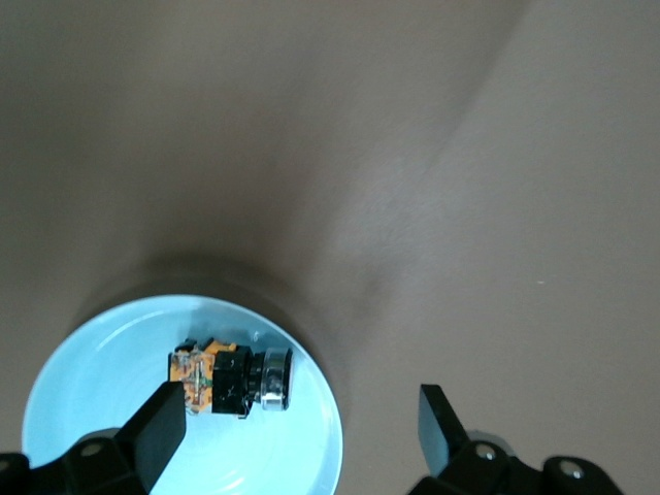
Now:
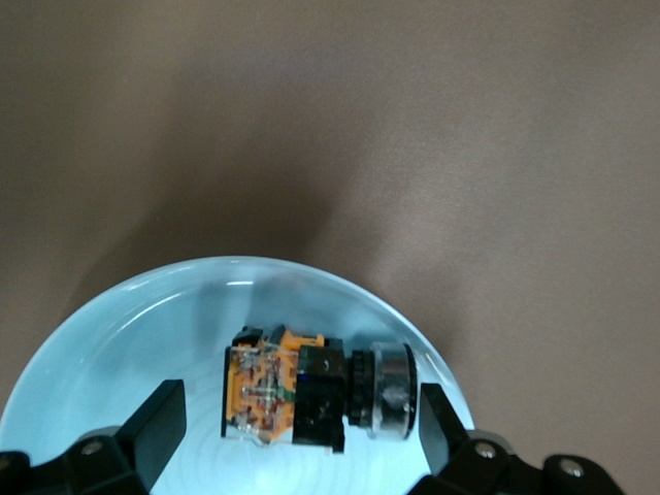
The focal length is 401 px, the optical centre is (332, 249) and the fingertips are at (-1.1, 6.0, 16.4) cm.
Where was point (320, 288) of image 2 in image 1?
[238, 313]
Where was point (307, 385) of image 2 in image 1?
[219, 376]
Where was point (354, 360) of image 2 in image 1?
[252, 359]
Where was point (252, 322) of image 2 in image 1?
[191, 335]
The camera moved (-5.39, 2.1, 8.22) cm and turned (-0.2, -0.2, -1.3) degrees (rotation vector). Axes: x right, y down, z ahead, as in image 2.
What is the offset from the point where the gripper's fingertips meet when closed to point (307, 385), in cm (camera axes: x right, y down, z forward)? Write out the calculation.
Same point in image 1: (219, 376)
Lens distortion: small
Without the rotation = (219, 376) rotated by (0.2, 0.2, 1.3) degrees = (218, 372)
Shift in x = 218 − 307 = -89 px
Pixels from centre = 218 − 332 = -114 px
Depth = (focal length × move right − pixels from centre × move ahead) ÷ shift = (401 × (-5.39) − (-114) × 8.22) ÷ (-89) = (-2161.39 − (-937.08)) ÷ (-89) = -1224.31 ÷ (-89) = 13.8 cm
Right of the camera = (x − centre x) × depth ÷ focal length = (307 − 332) × 13.8 ÷ 401 = -0.9 cm
Down from the camera = (y − centre y) × depth ÷ focal length = (385 − 249) × 13.8 ÷ 401 = 4.7 cm
Offset = (right, down, depth) − fingertips = (-0.9, 4.7, 13.8) − (-1.1, 6.0, 16.4) = (0.2, -1.3, -2.6) cm
Between the fingers? maybe
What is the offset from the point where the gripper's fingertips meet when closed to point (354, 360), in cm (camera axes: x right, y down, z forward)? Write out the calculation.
Same point in image 1: (252, 359)
Lens distortion: small
Without the rotation = (252, 359) rotated by (0.2, 0.2, 1.3) degrees = (251, 356)
Shift in x = 251 − 354 = -103 px
Pixels from centre = 251 − 332 = -81 px
Depth = (focal length × move right − pixels from centre × move ahead) ÷ shift = (401 × (-5.39) − (-81) × 8.22) ÷ (-103) = (-2161.39 − (-665.82)) ÷ (-103) = -1495.57 ÷ (-103) = 14.5 cm
Right of the camera = (x − centre x) × depth ÷ focal length = (354 − 332) × 14.5 ÷ 401 = 0.8 cm
Down from the camera = (y − centre y) × depth ÷ focal length = (360 − 249) × 14.5 ÷ 401 = 4.0 cm
Offset = (right, down, depth) − fingertips = (0.8, 4.0, 14.5) − (-1.1, 6.0, 16.4) = (1.9, -2.0, -1.9) cm
Between the fingers? no
